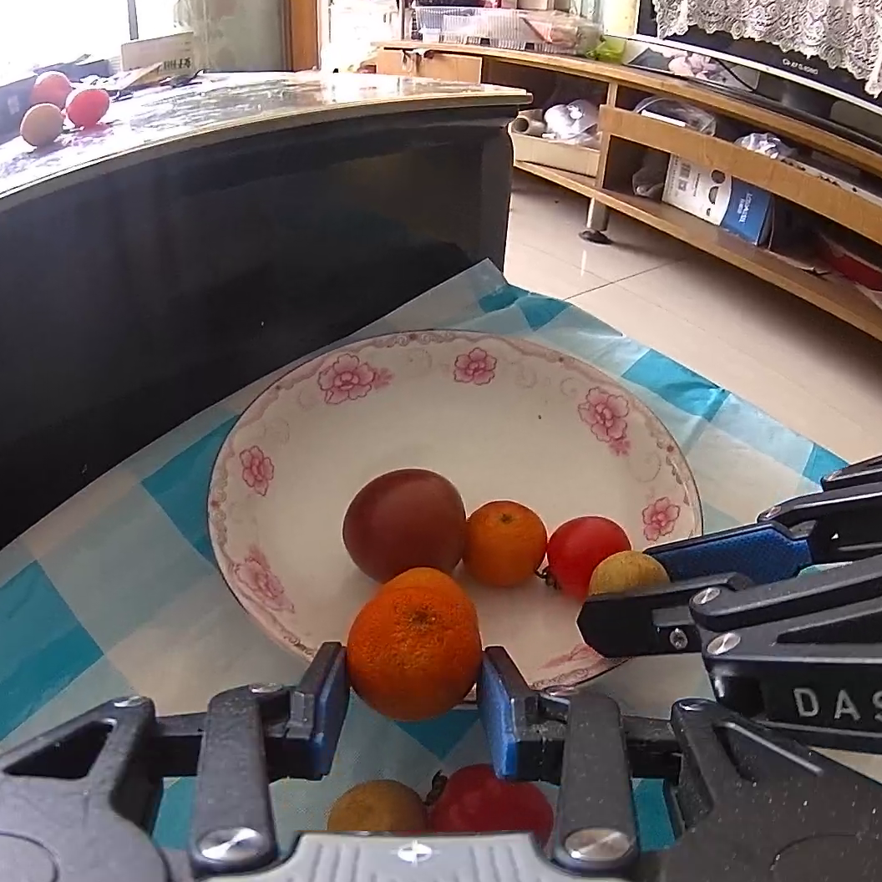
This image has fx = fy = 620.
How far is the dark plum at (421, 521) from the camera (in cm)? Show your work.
Actual size ≈ 4.1 cm
Edge pixels: (342, 533), (465, 515)
Apparent size = √((465 − 342)² + (533 − 515)²) = 124 px
Distance from the camera = focal length × actual size / apparent size = 620 × 4.1 / 124 = 20.5 cm
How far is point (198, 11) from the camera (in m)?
1.797
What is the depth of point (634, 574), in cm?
16.5
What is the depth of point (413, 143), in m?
0.272
